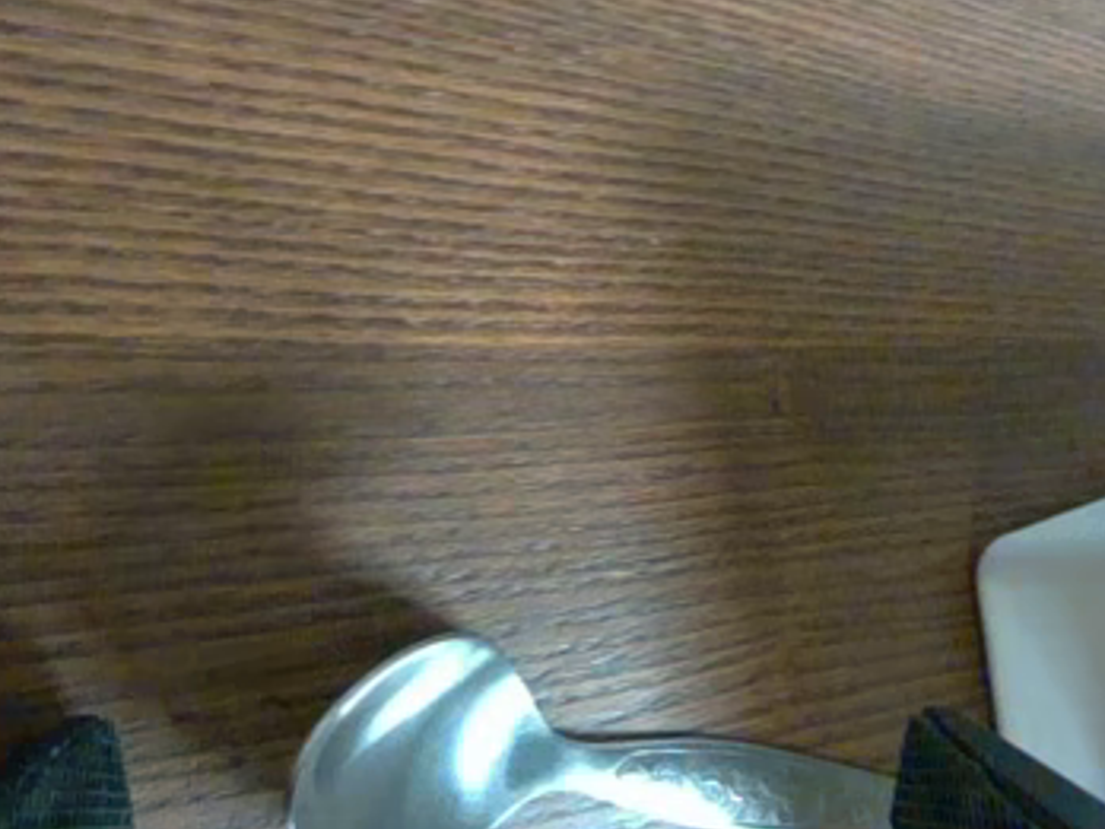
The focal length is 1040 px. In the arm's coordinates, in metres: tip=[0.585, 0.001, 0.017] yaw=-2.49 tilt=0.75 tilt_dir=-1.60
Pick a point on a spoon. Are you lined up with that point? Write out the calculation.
Spoon: at (433, 748)
Spot straight below the gripper: (409, 725)
Gap right in the image ~ 0.003 m
Gap up in the image ~ -0.003 m
Image right, in the arm's axes = (cos(yaw), sin(yaw)) = (cos(-2.49), sin(-2.49)) = (-0.795, -0.606)
Image up, in the arm's axes = (-sin(yaw), cos(yaw)) = (0.606, -0.795)
Move = gap right * image right + gap up * image up = 0.003 * (-0.795, -0.606) + (-0.003) * (0.606, -0.795) = (-0.004, 0.001) m
Goal = tip + move = (0.585, 0.001) + (-0.004, 0.001) = (0.581, 0.002) m
Length of the move = sqrt((-0.004)**2 + 0.001**2) = 0.004 m
Lined up (within 0.02 m)? 0.004 < 0.02, so yes
